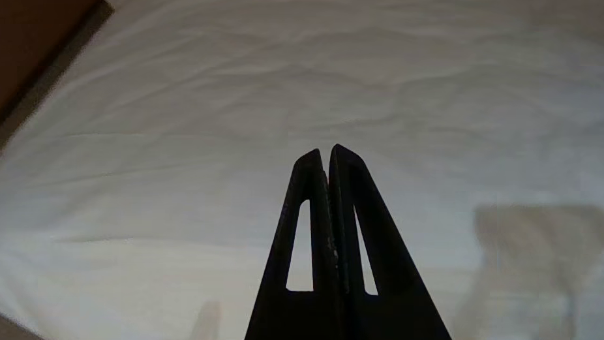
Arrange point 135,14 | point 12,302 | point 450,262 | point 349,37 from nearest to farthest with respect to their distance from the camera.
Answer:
point 450,262, point 12,302, point 349,37, point 135,14

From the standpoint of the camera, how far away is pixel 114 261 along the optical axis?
0.432 meters

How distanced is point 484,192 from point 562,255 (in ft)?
0.308

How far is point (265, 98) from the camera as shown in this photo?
0.572 meters

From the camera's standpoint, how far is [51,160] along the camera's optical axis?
49.8cm

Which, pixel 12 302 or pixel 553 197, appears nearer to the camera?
pixel 553 197

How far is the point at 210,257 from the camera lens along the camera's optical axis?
16.71 inches

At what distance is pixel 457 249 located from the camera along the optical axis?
16.60 inches

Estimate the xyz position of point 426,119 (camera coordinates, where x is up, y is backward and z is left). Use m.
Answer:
(0.062, -0.532, -0.154)

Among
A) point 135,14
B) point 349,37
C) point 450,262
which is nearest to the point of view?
point 450,262

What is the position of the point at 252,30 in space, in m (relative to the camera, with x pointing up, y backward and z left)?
(0.236, -0.726, 0.083)

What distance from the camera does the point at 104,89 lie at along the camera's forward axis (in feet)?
1.968

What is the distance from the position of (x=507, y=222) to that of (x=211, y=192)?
307 millimetres

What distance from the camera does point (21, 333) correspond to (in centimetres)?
95.4

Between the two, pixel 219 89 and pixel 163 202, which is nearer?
pixel 163 202

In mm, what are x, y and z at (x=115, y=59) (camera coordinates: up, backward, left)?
(174, -664, 293)

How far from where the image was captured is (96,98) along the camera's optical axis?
1.917 feet

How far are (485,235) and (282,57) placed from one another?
0.394 m

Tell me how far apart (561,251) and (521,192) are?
68mm

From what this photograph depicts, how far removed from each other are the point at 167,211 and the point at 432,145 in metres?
0.305

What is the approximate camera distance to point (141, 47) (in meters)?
0.687

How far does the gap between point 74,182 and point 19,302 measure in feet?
0.553

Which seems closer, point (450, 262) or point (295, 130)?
point (450, 262)
